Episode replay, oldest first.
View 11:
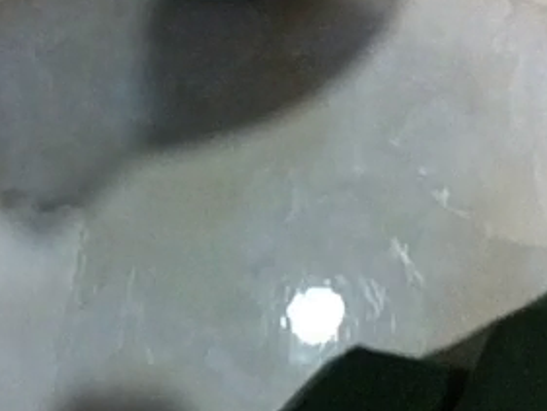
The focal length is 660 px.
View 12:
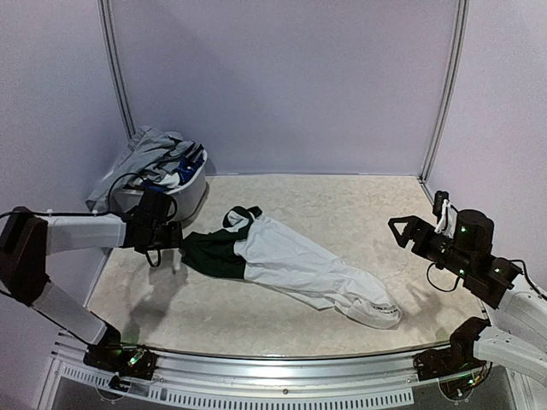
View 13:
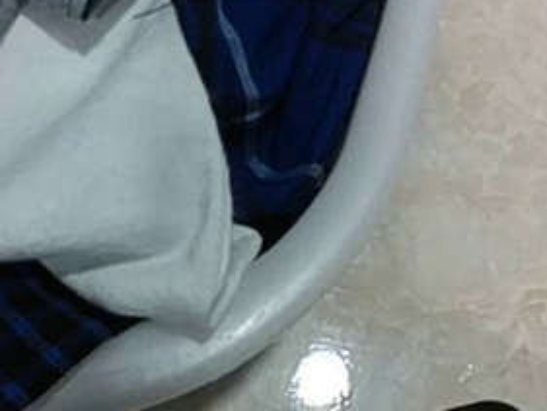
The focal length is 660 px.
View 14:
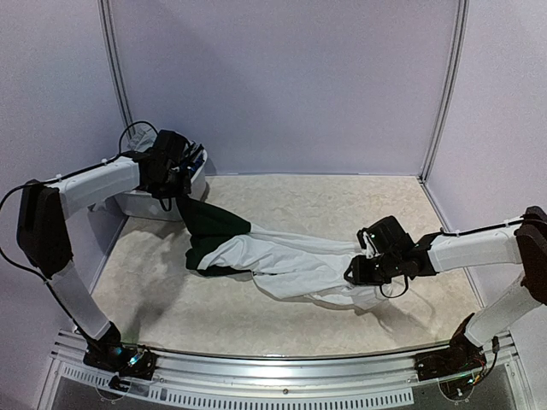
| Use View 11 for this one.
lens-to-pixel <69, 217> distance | 0.17 metres |
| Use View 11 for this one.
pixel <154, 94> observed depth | 0.18 metres |
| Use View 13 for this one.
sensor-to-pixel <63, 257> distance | 0.12 metres |
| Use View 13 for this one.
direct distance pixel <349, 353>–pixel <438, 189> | 0.09 metres |
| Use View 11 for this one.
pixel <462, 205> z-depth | 0.18 metres |
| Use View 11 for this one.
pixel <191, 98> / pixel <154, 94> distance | 0.01 metres |
